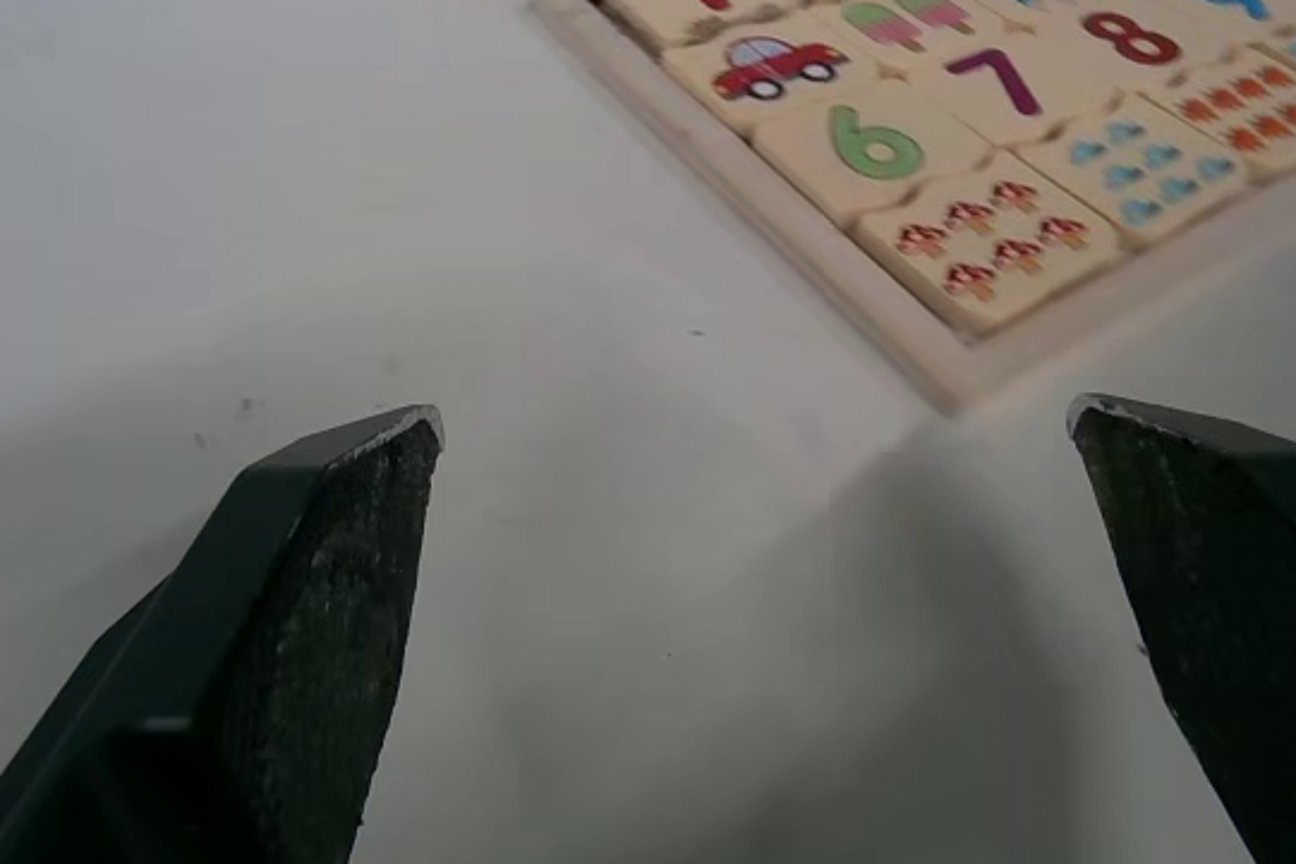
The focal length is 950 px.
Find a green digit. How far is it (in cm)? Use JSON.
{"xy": [858, 144], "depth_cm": 16.4}
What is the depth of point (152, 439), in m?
0.119
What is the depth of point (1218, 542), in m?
0.077
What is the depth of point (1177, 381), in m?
0.139
